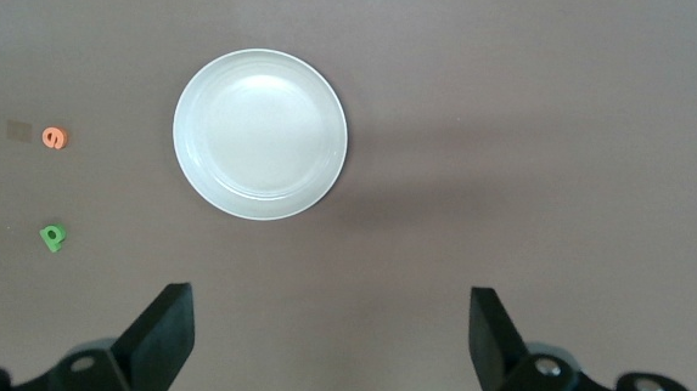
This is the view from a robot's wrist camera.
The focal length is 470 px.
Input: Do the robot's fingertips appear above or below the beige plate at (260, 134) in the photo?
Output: below
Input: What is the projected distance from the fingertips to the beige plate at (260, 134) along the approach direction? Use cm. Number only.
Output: 39.5
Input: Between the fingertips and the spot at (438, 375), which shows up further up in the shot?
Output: the fingertips
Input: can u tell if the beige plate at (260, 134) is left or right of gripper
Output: left
